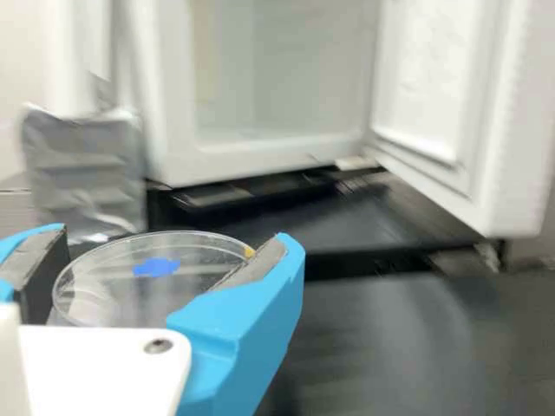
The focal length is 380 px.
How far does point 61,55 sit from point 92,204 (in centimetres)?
12.8

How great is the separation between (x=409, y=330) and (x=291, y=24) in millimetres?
564

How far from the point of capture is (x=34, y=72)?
90.1 centimetres

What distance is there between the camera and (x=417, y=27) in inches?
14.79

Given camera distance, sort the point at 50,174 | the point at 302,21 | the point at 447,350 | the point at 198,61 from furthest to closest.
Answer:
the point at 198,61, the point at 302,21, the point at 50,174, the point at 447,350

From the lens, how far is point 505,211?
24.1 cm

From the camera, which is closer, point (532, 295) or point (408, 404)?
point (408, 404)

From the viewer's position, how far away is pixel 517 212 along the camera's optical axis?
24.1cm

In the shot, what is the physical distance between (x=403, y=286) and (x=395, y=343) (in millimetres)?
62

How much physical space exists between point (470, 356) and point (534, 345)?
3.6 centimetres

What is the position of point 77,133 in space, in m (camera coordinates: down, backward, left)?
(-0.064, -0.332, 0.176)

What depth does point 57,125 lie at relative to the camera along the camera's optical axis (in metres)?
0.325

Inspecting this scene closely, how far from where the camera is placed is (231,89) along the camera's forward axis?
71.1 centimetres

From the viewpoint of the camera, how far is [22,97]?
91.3cm

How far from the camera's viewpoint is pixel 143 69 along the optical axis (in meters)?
0.369

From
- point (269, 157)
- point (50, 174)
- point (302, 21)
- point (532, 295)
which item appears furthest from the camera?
point (302, 21)

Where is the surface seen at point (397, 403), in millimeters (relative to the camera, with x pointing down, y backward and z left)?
(80, -156, -47)

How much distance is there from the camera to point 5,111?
3.010ft

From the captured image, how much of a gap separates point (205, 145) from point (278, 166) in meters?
0.104

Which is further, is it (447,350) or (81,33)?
(81,33)

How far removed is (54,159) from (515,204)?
14.06 inches

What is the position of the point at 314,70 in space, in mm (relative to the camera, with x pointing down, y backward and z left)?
(-219, -603, -53)

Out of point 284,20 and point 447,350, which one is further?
point 284,20
